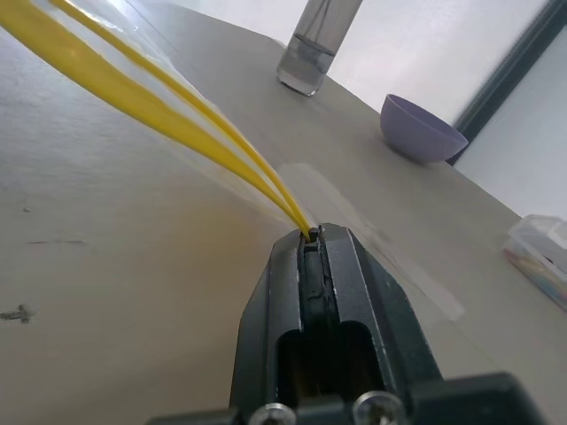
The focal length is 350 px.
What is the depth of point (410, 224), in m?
0.35
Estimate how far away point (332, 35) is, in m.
0.49
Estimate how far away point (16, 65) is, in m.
0.22
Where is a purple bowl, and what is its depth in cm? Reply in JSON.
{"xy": [420, 136], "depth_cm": 48.0}
